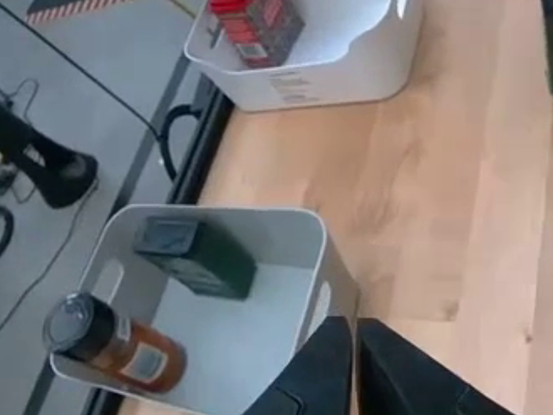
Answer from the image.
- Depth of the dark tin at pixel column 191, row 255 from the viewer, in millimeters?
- It's about 372 mm away.
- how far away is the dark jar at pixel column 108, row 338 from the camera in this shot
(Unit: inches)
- Maybe 14.1 in.
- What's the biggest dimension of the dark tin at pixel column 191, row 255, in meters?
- I'd say 0.090 m.
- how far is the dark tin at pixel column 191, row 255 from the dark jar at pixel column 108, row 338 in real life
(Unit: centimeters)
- Approximately 7.8 cm.
